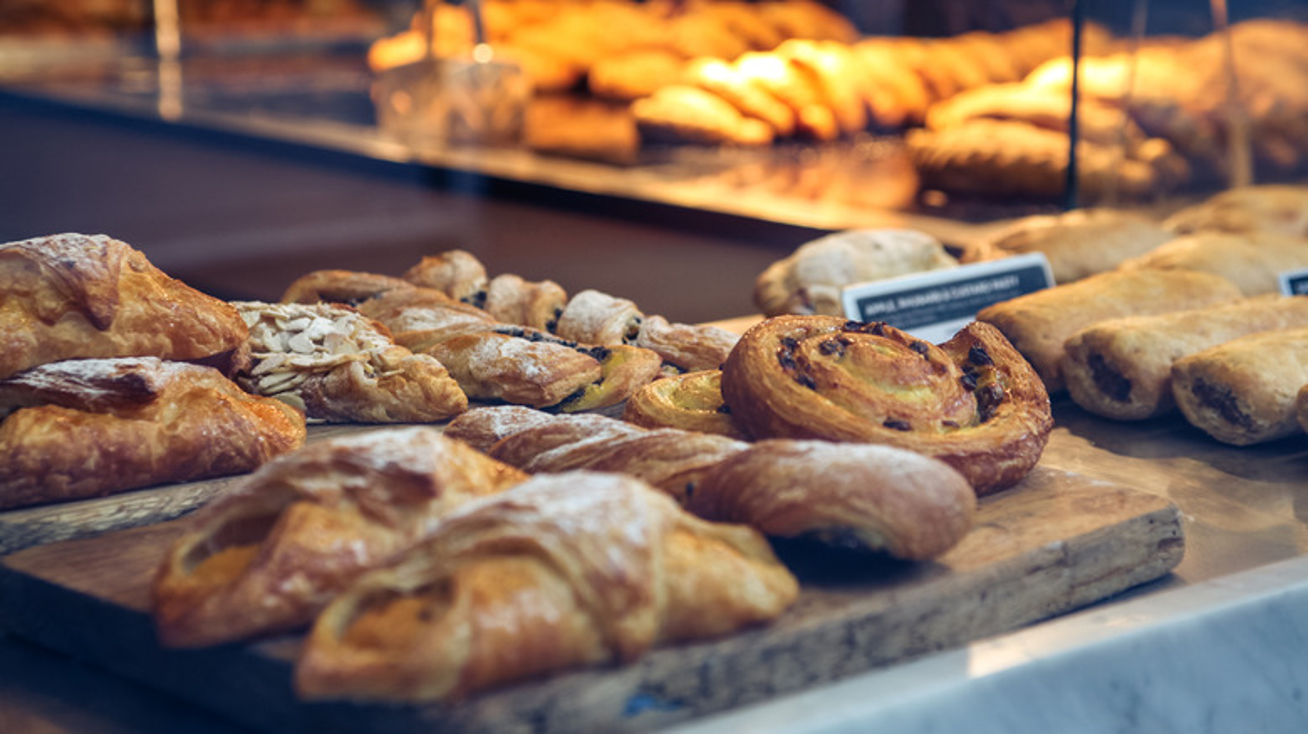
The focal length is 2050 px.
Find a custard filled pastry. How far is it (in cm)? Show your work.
Position in the image: (542, 594)
Edges: (306, 644), (763, 543)
Size in pixels = √((763 − 306)² + (644 − 543)²) = 468 px
Physical size ≈ 11.6 cm
Distance = focal length × physical size ÷ size in pixels = 2050 × 11.6 ÷ 468 = 50.8 cm
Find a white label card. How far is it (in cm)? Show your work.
Position in the image: (944, 295)
Edges: (846, 315), (1052, 273)
Size in pixels = √((1052 − 846)² + (315 − 273)²) = 210 px
Physical size ≈ 8.7 cm
Distance = focal length × physical size ÷ size in pixels = 2050 × 8.7 ÷ 210 = 84.9 cm
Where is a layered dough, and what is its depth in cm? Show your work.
Position in the image: (892, 394)
Edges: (725, 364), (1050, 421)
Size in pixels = √((1050 − 725)² + (421 − 364)²) = 330 px
Physical size ≈ 10.4 cm
Distance = focal length × physical size ÷ size in pixels = 2050 × 10.4 ÷ 330 = 64.6 cm
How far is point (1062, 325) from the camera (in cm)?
81.9
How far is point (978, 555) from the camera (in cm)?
58.7
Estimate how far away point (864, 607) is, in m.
0.552
